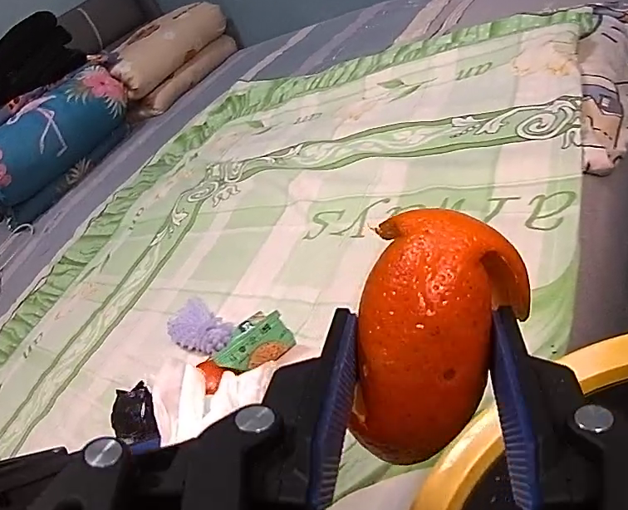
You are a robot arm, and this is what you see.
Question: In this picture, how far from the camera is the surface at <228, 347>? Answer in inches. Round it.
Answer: Approximately 19 inches

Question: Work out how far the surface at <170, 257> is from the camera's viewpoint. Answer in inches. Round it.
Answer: Approximately 33 inches

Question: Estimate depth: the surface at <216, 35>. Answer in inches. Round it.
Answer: Approximately 84 inches

